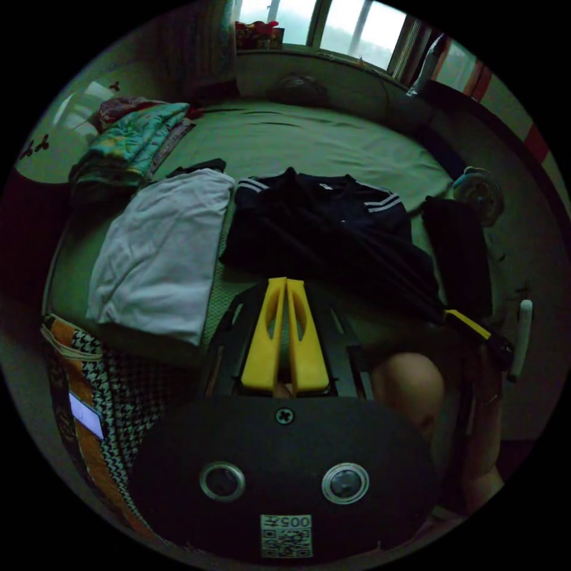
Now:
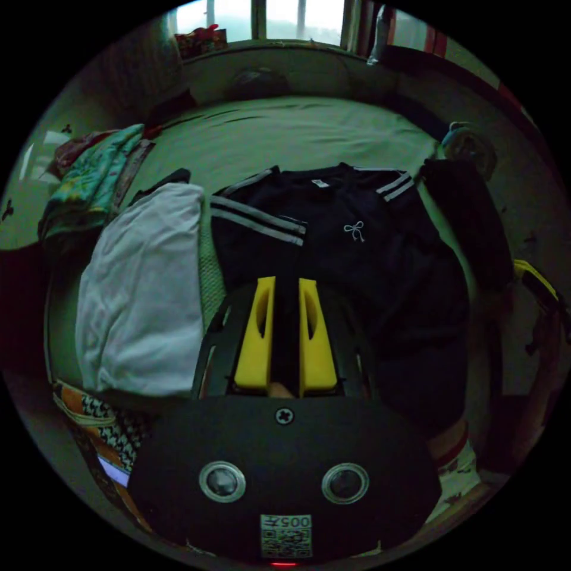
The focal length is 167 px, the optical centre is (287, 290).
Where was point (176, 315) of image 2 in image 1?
[192, 272]
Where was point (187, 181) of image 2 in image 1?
[222, 171]
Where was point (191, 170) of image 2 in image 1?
[227, 161]
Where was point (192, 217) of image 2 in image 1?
[222, 202]
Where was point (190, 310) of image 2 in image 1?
[204, 271]
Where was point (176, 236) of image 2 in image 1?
[207, 213]
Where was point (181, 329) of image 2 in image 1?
[194, 283]
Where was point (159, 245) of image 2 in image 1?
[191, 216]
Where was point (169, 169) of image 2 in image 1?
[206, 154]
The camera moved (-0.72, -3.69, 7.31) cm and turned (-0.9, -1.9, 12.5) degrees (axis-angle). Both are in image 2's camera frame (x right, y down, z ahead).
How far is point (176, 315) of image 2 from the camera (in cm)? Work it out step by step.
In image 1: (192, 272)
Lens distortion: too large to triangulate
Depth by eye ≈ 21.1 cm
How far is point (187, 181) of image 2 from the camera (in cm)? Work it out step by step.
In image 1: (222, 171)
Lens distortion: too large to triangulate
Depth by eye ≈ 26.3 cm
